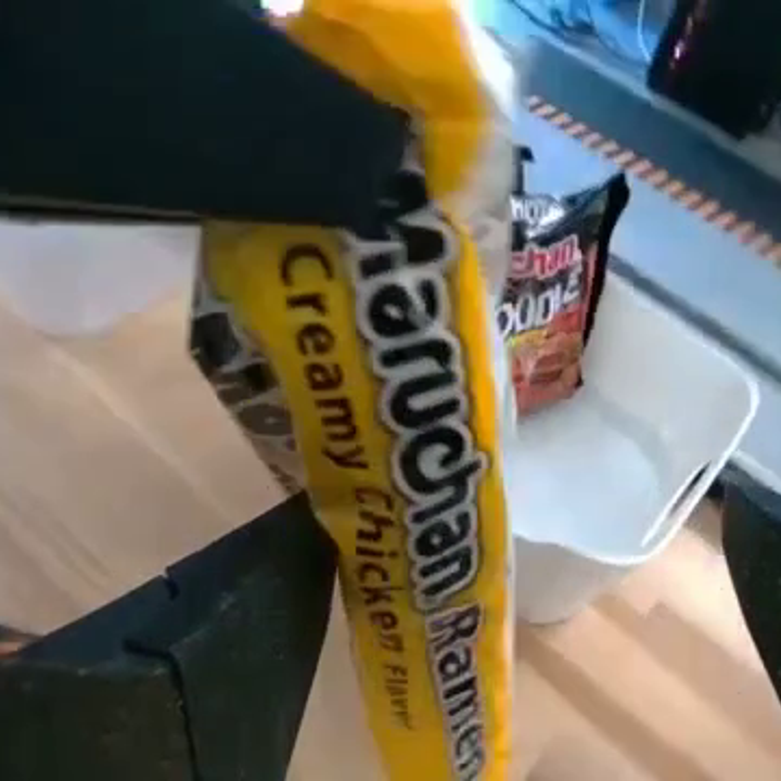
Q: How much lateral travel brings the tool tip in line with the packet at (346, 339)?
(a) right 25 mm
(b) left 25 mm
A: b
